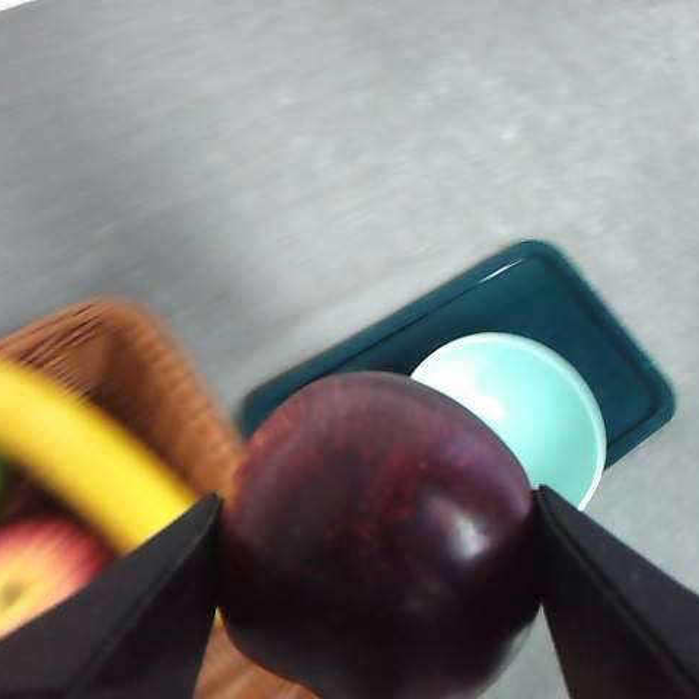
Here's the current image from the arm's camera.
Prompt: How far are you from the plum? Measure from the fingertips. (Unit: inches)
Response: 1.2in

